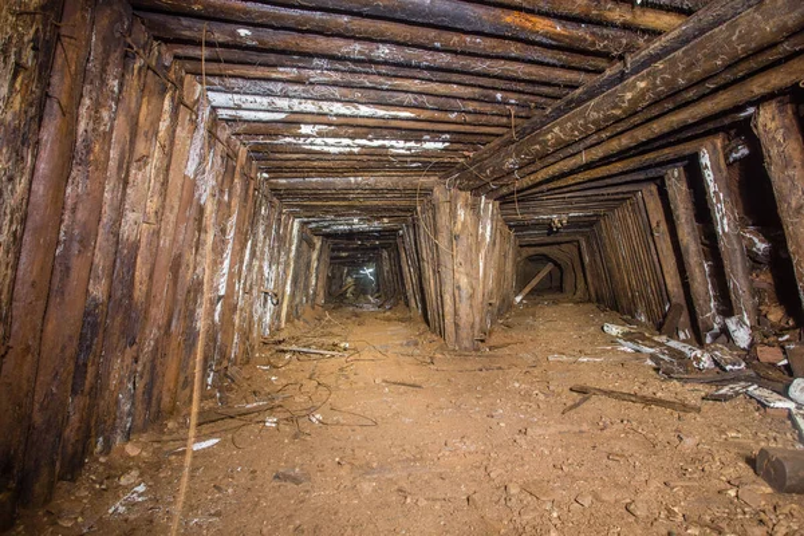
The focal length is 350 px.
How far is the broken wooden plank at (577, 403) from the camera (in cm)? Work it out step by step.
Edge pixels: (562, 414), (591, 394)
Actual size ≈ 35.0 cm
Size in the image = √((591 - 562)² + (414 - 394)²) = 35 px
Depth = focal length × actual size / size in the image = 350 × 35.0 / 35 = 350.0 cm
